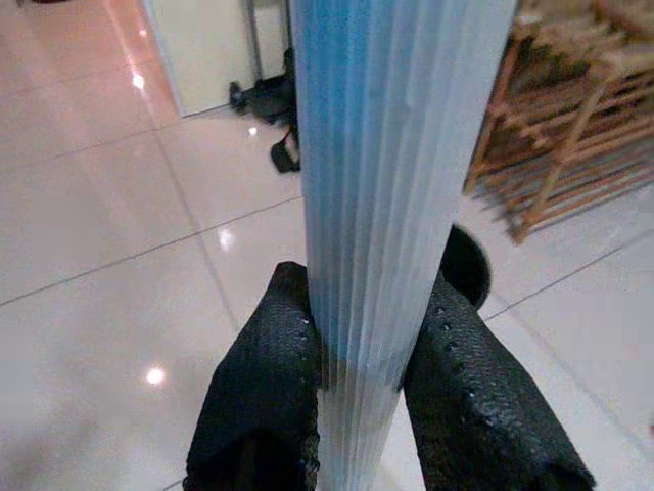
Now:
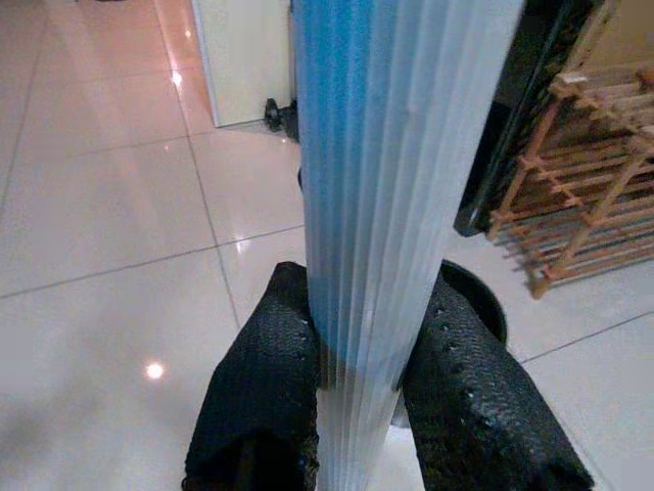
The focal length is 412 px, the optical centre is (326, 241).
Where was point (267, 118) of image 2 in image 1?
[232, 102]
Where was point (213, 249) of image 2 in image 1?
[193, 236]
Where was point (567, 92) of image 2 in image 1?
[524, 34]
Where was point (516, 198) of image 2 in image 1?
[488, 149]
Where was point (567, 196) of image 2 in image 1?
[534, 139]
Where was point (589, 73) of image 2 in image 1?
[543, 13]
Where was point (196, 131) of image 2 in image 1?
[162, 123]
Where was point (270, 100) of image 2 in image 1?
[232, 84]
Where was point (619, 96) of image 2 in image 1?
[575, 31]
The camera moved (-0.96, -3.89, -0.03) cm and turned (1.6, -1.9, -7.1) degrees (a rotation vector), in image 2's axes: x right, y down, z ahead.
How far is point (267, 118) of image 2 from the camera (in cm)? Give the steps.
Same point in image 1: (232, 102)
Lens distortion: small
Without the rotation = (232, 102) rotated by (-1.6, 1.9, 7.1) degrees = (264, 106)
Shift in y = 106 - 118 = -12 px
Pixels from centre = 106 - 241 = -135 px
Depth = (focal length · move down - pixels from centre · move ahead) / shift = (412 · (-3.89) - (-135) · (-0.03)) / (-12) = (-1602.68 - 4.05) / (-12) = -1606.73 / (-12) = 133.9 cm
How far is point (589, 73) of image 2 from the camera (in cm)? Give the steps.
Same point in image 1: (543, 13)
Lens distortion: small
Without the rotation = (543, 13) rotated by (-1.6, 1.9, 7.1) degrees = (584, 53)
Shift in y = 53 - 73 = -20 px
Pixels from centre = 53 - 241 = -188 px
Depth = (focal length · move down - pixels from centre · move ahead) / shift = (412 · (-3.89) - (-188) · (-0.03)) / (-20) = (-1602.68 - 5.64) / (-20) = -1608.32 / (-20) = 80.4 cm
